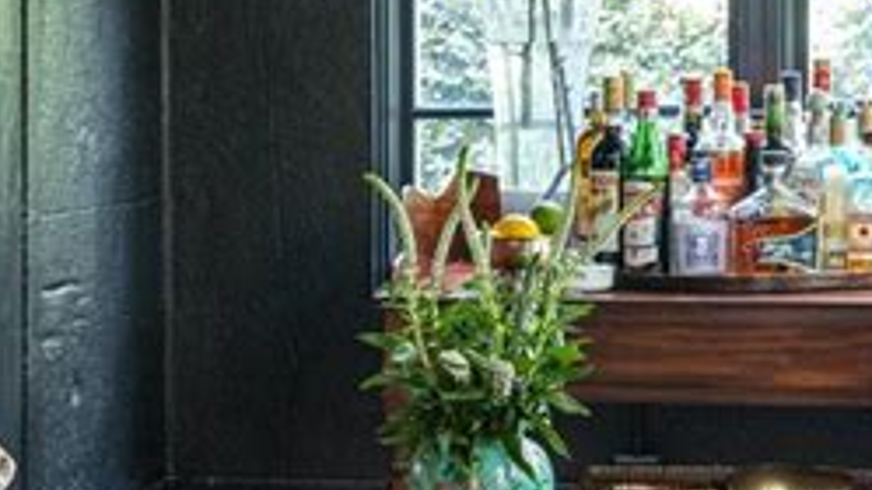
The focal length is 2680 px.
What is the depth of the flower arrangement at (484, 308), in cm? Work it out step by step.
Edge pixels: (464, 158), (464, 460)
Real span ≈ 36.0 cm
Span in pixels = 460 − 158 = 302 px
Depth = focal length × real span ÷ span in pixels = 2680 × 36.0 ÷ 302 = 319.5 cm
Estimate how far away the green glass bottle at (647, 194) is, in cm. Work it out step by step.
Edge pixels: (648, 88), (642, 278)
Real span ≈ 32.8 cm
Span in pixels = √((648 − 642)² + (278 − 88)²) = 190 px
Depth = focal length × real span ÷ span in pixels = 2680 × 32.8 ÷ 190 = 462.7 cm
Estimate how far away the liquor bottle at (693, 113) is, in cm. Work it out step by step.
Edge pixels: (693, 75), (693, 159)
Real span ≈ 15.0 cm
Span in pixels = 159 − 75 = 84 px
Depth = focal length × real span ÷ span in pixels = 2680 × 15.0 ÷ 84 = 478.6 cm
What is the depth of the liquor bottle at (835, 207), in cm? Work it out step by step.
Edge pixels: (835, 158), (831, 270)
Real span ≈ 19.3 cm
Span in pixels = √((835 − 831)² + (270 − 158)²) = 112 px
Depth = focal length × real span ÷ span in pixels = 2680 × 19.3 ÷ 112 = 461.8 cm
